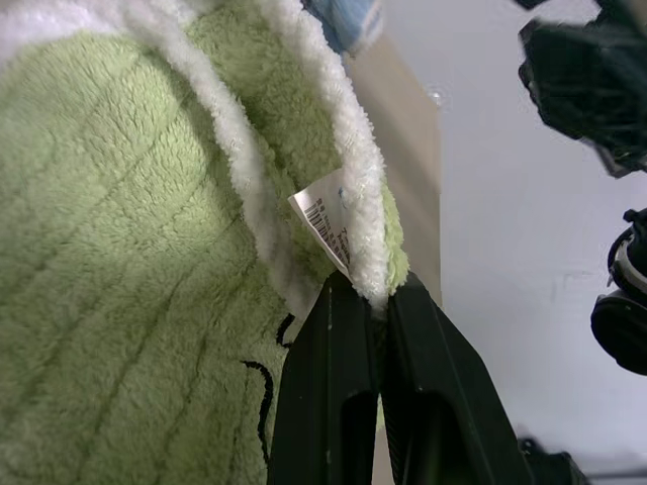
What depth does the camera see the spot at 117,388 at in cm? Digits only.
7.8

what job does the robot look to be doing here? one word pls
Folding

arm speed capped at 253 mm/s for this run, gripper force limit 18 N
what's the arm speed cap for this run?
The arm speed is capped at 253 mm/s.

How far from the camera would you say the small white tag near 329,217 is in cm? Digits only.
8.1

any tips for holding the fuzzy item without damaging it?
grip the edge gently, don't yank

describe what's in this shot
A black gripper is pinching the white-trimmed edge of a fuzzy green cloth that has a barcode tag, with a pale surface and other dark equipment off to the right.

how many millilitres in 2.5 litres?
2.5 litres is 2500 millilitres.

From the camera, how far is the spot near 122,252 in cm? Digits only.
8.9

